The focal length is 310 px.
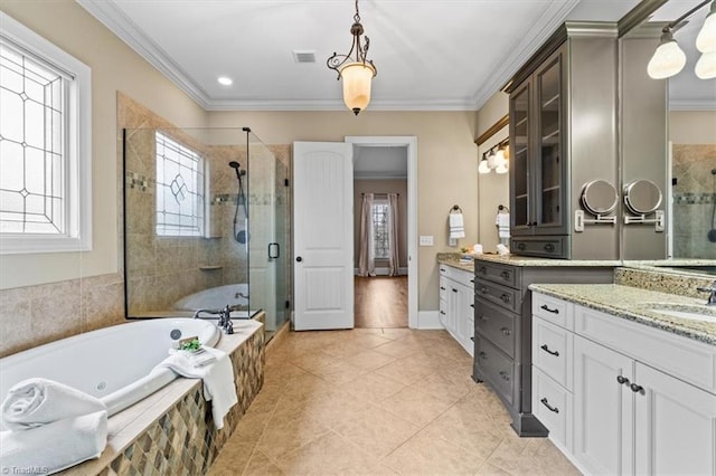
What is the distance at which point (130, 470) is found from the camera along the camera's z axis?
1016mm

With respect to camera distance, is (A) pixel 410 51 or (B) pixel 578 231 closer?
(B) pixel 578 231

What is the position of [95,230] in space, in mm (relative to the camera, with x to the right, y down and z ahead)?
(-1810, -50, 2127)

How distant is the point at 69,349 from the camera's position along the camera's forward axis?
1705 millimetres

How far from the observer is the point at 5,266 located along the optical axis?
156 centimetres

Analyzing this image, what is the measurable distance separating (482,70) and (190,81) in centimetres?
302

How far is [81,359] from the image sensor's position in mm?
1742

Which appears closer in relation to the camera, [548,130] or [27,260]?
[27,260]

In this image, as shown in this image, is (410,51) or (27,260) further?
(410,51)

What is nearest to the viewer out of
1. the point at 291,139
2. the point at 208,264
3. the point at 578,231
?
the point at 578,231

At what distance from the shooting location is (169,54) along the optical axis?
9.11ft

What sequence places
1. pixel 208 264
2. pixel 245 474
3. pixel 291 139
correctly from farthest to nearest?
1. pixel 291 139
2. pixel 208 264
3. pixel 245 474

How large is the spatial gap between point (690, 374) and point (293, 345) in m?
2.93

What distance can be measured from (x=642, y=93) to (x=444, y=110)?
226 cm

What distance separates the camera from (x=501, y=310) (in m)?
2.02

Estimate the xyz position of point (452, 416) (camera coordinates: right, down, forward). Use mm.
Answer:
(602, 1136, 1963)

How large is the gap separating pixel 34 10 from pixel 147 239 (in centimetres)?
157

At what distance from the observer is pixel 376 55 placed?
279 cm

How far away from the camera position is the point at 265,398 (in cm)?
218

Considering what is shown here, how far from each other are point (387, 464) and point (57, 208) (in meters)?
2.43

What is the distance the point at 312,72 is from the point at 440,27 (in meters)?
1.29

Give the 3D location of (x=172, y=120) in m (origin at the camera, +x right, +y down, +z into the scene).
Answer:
(-1.86, -1.19, 3.10)

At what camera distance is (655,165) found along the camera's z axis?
1.76 metres
